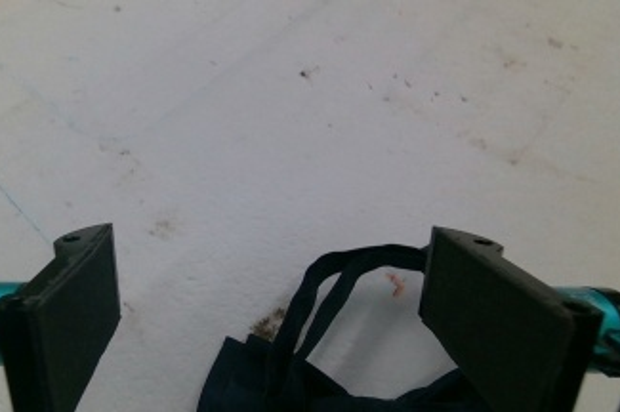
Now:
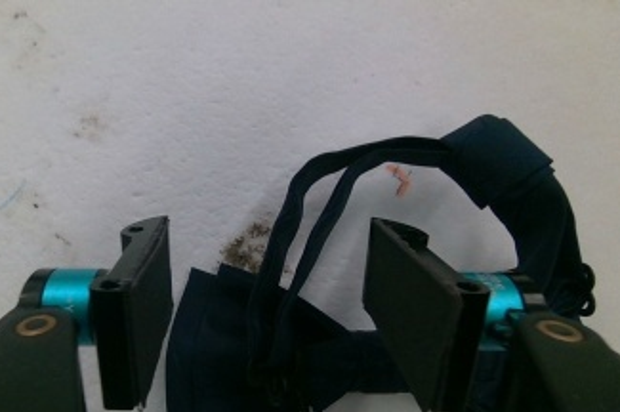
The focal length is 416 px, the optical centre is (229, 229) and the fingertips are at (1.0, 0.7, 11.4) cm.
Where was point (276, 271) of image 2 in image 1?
[290, 334]
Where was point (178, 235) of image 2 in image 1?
[217, 312]
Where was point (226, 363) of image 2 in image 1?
out of view
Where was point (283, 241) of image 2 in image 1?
[297, 313]
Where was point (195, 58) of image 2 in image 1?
[244, 188]
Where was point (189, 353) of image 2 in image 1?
[217, 404]
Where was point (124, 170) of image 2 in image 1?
[183, 261]
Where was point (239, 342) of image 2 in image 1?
[259, 392]
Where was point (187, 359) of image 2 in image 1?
[215, 409]
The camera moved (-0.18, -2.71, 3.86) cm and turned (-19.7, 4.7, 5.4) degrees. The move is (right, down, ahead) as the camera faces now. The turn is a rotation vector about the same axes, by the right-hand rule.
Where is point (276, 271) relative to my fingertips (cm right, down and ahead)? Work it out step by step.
Match in image 1: (290, 334)
Lens distortion: small
With the camera's turn undone = (290, 334) rotated by (19.7, -4.7, -5.4) degrees = (257, 184)
Parallax in y = 184 − 271 = -87 px
Pixels from centre = 184 − 229 = -45 px
Depth = (focal length × move down − pixels from centre × move ahead) ÷ parallax = (416 × (-2.71) − (-45) × 3.86) ÷ (-87) = (-1127.36 − (-173.7)) ÷ (-87) = -953.66 ÷ (-87) = 11.0 cm
Right of the camera = (x − centre x) × depth ÷ focal length = (276 − 229) × 11.0 ÷ 416 = 1.2 cm
Down from the camera = (y − centre y) × depth ÷ focal length = (271 − 229) × 11.0 ÷ 416 = 1.1 cm
From the fingertips = (right, down, depth) − fingertips = (1.2, 1.1, 11.0) − (1.0, 0.7, 11.4) = (0.2, 0.4, -0.4) cm
Between the fingers? yes
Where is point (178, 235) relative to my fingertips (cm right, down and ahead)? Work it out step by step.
Match in image 1: (217, 312)
Lens distortion: small
With the camera's turn undone = (217, 312) rotated by (19.7, -4.7, -5.4) degrees = (184, 170)
Parallax in y = 170 − 235 = -65 px
Pixels from centre = 170 − 229 = -59 px
Depth = (focal length × move down − pixels from centre × move ahead) ÷ parallax = (416 × (-2.71) − (-59) × 3.86) ÷ (-65) = (-1127.36 − (-227.74)) ÷ (-65) = -899.62 ÷ (-65) = 13.8 cm
Right of the camera = (x − centre x) × depth ÷ focal length = (178 − 229) × 13.8 ÷ 416 = -1.7 cm
Down from the camera = (y − centre y) × depth ÷ focal length = (235 − 229) × 13.8 ÷ 416 = 0.2 cm
From the fingertips = (right, down, depth) − fingertips = (-1.7, 0.2, 13.8) − (1.0, 0.7, 11.4) = (-2.7, -0.5, 2.4) cm
Between the fingers? no
